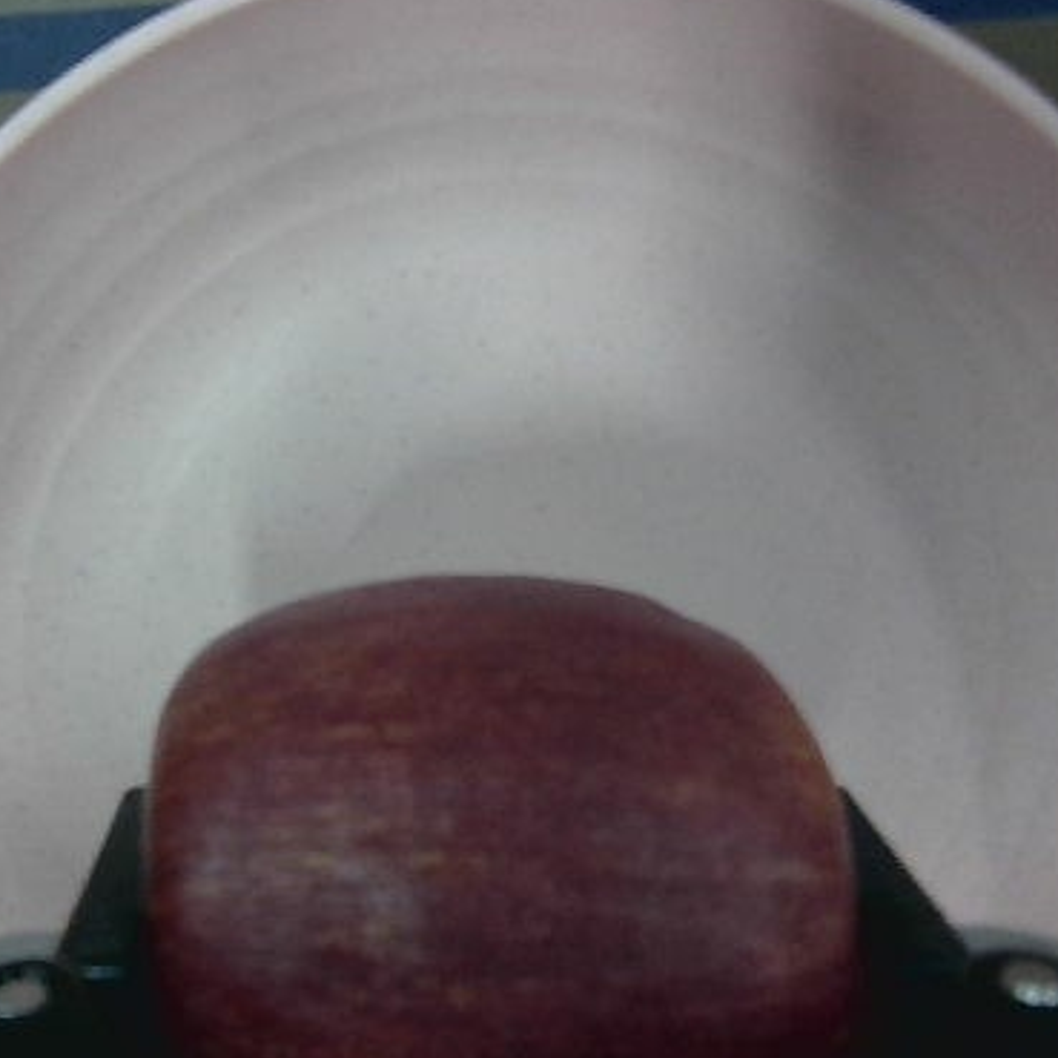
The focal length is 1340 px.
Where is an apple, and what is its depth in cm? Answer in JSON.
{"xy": [497, 852], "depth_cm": 10.7}
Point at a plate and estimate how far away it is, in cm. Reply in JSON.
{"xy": [617, 256], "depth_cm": 17.8}
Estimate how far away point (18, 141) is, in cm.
15.5
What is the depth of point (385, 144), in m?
0.171
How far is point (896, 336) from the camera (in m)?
0.176
